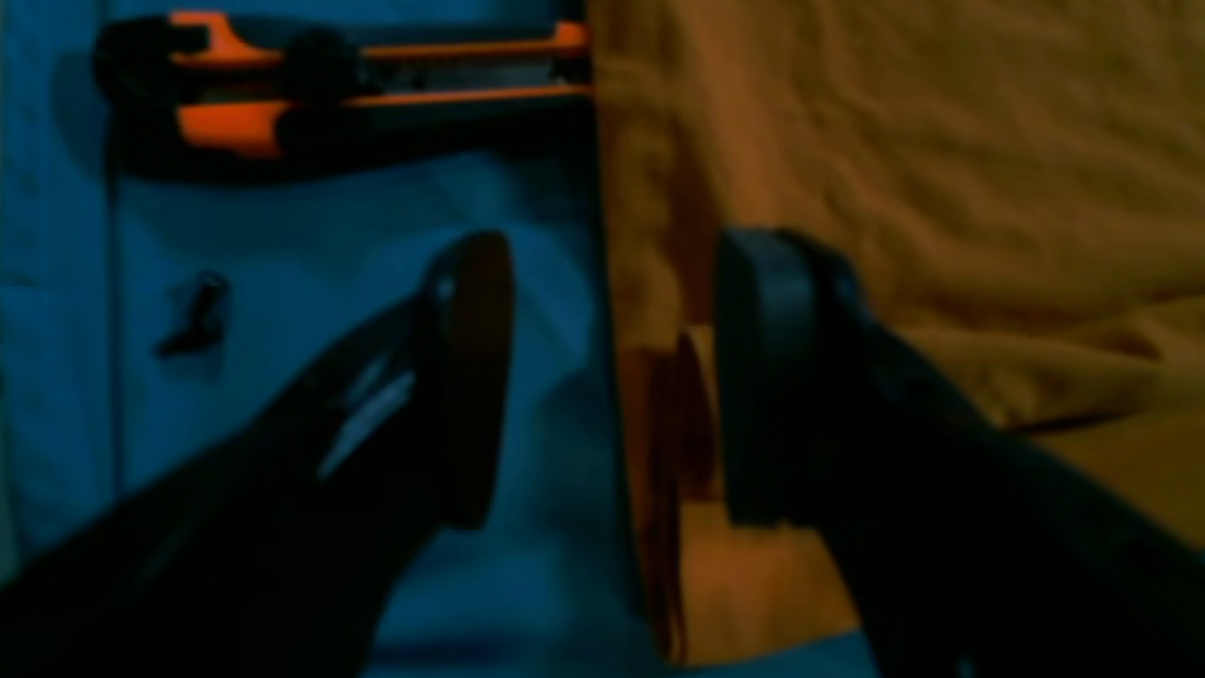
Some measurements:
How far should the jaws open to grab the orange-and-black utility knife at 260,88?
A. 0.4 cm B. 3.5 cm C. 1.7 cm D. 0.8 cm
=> B. 3.5 cm
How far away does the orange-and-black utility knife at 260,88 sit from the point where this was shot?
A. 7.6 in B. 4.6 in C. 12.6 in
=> A. 7.6 in
